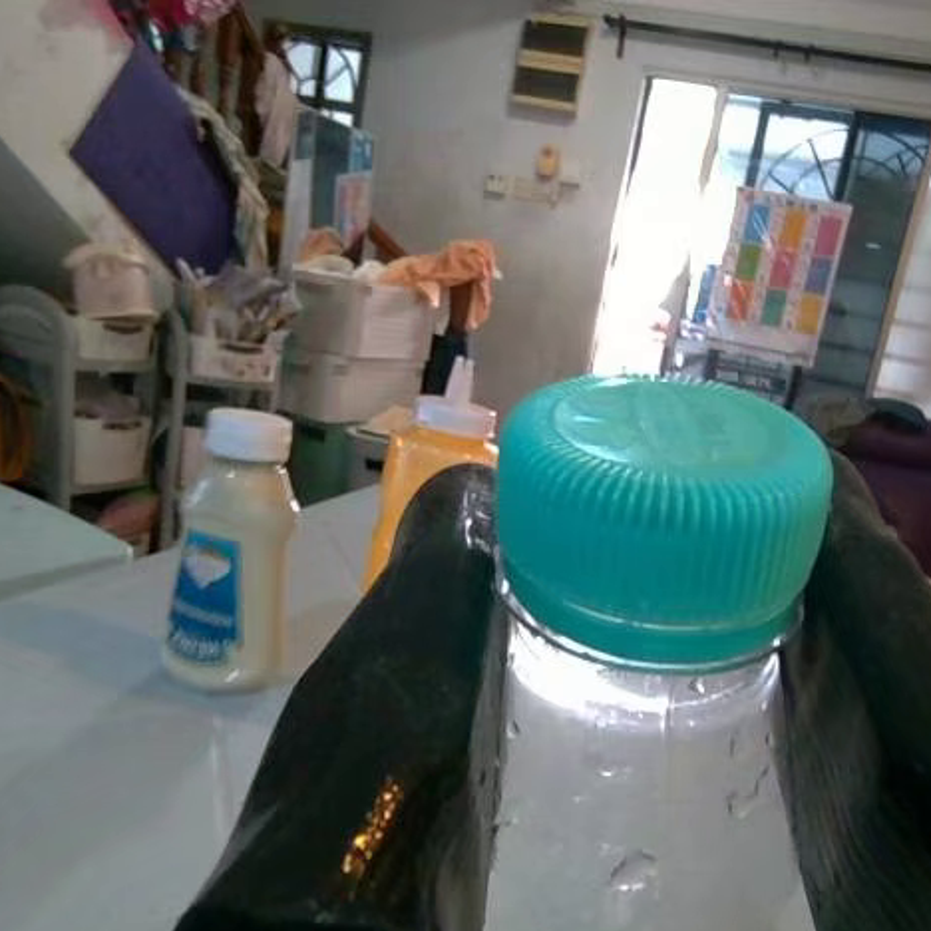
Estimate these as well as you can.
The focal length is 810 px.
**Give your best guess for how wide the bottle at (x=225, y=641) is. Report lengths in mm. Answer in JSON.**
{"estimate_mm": 48}

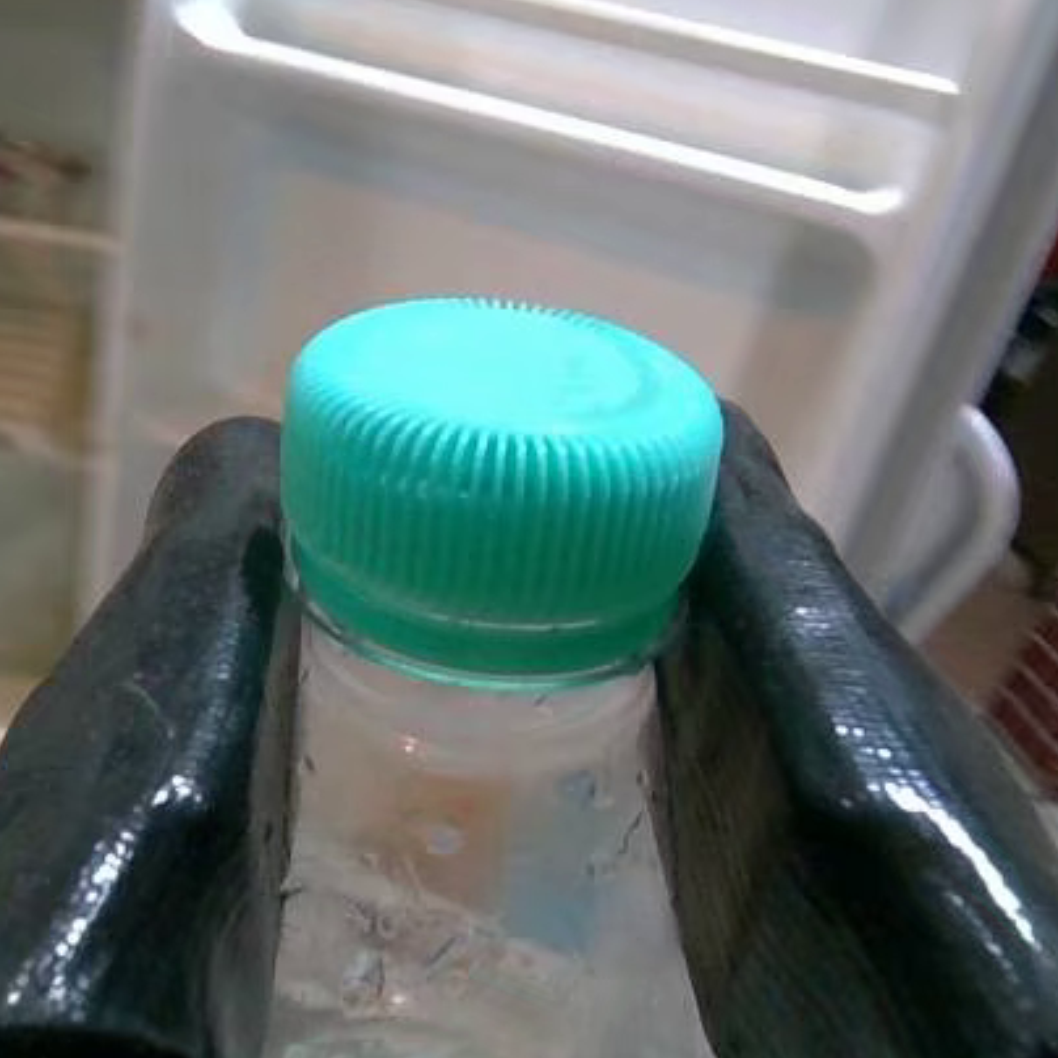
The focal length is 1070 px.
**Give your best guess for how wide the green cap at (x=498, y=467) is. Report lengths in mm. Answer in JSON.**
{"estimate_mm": 29}

